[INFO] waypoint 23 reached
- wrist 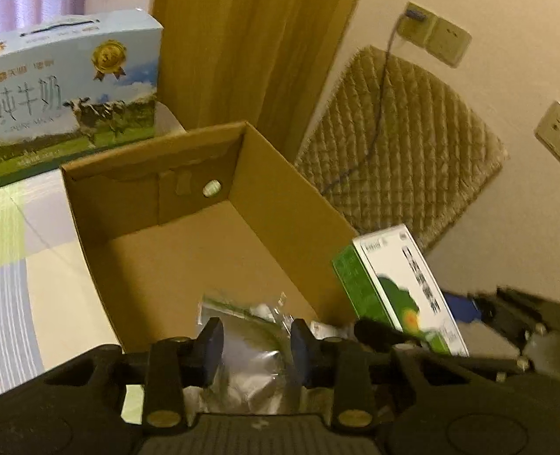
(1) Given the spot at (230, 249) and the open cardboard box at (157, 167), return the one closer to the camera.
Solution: open cardboard box at (157, 167)
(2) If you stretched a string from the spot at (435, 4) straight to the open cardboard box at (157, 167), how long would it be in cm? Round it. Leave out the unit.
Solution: 67
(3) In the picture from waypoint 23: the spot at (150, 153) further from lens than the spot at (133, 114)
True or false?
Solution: False
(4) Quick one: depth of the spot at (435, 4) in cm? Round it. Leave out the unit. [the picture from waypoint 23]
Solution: 53
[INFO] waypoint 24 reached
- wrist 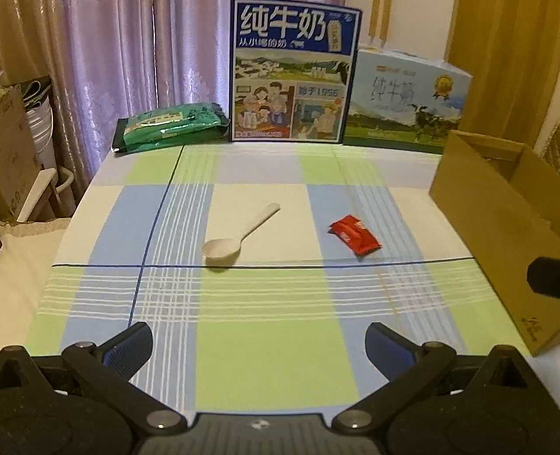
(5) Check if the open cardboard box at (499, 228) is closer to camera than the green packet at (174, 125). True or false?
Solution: True
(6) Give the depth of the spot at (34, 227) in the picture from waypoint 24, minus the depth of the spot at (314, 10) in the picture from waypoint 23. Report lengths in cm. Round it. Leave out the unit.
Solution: 14
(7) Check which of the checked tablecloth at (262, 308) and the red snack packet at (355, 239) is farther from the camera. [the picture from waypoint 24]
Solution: red snack packet
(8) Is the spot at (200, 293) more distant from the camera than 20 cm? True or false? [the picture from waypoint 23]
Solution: True
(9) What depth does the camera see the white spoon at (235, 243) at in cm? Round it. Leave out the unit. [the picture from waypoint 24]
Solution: 40
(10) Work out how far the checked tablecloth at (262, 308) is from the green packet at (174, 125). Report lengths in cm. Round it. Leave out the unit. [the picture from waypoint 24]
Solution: 39
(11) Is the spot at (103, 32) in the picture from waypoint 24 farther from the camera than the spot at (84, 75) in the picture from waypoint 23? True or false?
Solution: True
